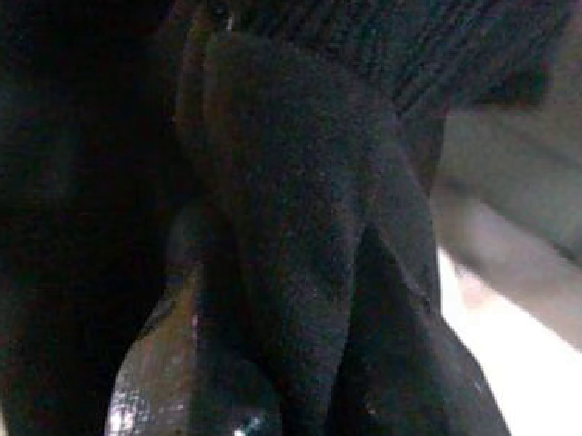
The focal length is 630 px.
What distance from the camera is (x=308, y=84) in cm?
6.0

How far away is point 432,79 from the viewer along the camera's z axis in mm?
69

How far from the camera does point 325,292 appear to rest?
0.06m

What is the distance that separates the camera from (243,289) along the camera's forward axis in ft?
0.21

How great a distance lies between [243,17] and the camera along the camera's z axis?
0.06 m

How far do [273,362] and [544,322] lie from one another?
98.3 centimetres

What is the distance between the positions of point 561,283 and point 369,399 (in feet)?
3.38

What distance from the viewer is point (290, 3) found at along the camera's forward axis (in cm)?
6.1

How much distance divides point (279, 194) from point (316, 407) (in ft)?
0.07

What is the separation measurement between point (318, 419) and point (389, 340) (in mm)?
10

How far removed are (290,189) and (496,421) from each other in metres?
0.03

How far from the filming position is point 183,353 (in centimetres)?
6.0

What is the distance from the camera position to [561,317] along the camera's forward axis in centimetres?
96.7

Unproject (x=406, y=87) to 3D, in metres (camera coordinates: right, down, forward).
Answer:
(0.012, -0.014, 0.067)

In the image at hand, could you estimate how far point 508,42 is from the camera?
0.241ft

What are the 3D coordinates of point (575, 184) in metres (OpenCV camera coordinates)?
(0.385, -0.046, 0.879)

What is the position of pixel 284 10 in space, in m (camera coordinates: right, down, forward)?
(-0.001, -0.021, 0.062)
